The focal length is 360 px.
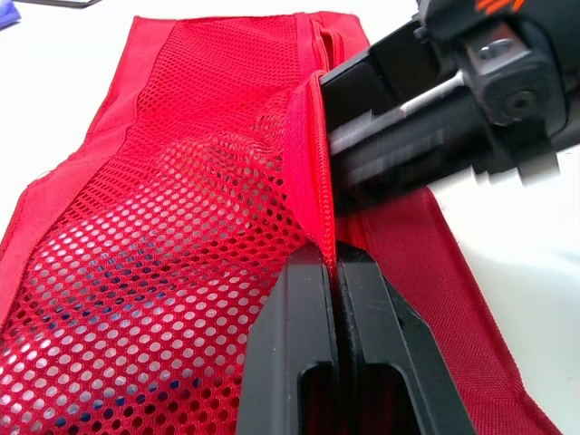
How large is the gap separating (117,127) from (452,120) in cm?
18.4

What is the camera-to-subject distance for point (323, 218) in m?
0.085

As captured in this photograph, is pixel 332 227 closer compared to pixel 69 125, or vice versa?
pixel 332 227

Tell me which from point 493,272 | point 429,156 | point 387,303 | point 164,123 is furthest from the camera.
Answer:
point 164,123

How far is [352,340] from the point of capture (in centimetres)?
6.0

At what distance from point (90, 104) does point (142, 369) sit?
0.667 ft

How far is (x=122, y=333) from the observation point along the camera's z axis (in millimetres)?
98

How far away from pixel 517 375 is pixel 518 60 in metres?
0.087

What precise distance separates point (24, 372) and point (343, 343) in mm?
90

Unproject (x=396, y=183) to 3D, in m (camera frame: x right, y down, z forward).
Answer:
(0.029, -0.011, 0.100)

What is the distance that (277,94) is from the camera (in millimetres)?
194

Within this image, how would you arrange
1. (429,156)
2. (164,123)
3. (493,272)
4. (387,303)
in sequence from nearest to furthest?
(387,303), (429,156), (493,272), (164,123)

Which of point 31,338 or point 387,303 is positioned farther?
point 31,338

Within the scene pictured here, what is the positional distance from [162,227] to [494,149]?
104 millimetres

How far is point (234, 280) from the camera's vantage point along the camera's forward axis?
10.5 cm

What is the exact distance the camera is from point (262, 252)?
109 mm

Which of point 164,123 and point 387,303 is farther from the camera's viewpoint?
point 164,123

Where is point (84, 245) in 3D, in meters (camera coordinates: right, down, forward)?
(-0.073, 0.008, 0.124)

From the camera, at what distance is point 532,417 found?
3.80 inches

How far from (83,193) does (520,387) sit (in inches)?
6.88

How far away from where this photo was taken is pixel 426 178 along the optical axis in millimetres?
98

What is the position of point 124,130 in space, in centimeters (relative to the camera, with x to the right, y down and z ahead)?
(-9.3, -5.1, 19.4)

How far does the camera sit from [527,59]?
0.074 meters
